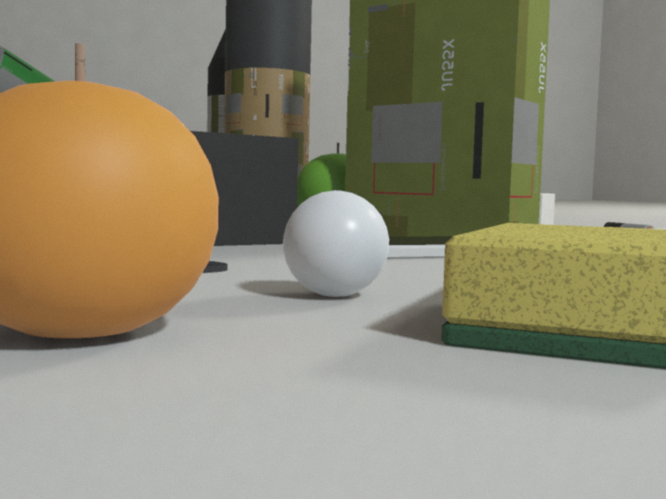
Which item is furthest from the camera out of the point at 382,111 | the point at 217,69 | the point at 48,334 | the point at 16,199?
the point at 217,69

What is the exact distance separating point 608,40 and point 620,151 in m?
0.654

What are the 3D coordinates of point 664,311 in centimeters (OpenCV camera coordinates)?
(7.8, 1.5, 16.8)

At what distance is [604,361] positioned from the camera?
0.175m

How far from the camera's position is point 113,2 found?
321.4 cm

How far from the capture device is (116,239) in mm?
161

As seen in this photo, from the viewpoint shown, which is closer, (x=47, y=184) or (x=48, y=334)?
(x=47, y=184)

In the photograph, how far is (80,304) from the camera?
16.5 centimetres

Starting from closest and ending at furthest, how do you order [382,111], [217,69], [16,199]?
[16,199], [382,111], [217,69]

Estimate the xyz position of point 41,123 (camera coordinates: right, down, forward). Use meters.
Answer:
(-0.065, -0.028, 0.159)

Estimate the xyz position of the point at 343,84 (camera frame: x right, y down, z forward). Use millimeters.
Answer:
(53, -838, 3625)

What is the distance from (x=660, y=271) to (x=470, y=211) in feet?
1.260

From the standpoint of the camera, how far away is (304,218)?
0.837 feet

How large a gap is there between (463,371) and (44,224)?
0.099m

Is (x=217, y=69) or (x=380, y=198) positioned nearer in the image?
(x=380, y=198)

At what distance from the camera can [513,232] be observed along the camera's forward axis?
214mm

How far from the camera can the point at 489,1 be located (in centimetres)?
53.0

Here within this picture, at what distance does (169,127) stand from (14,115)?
35mm

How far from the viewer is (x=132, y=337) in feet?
0.627

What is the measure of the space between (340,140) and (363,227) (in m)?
3.439

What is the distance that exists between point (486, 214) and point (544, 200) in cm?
18.4

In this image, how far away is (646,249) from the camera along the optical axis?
0.170 m
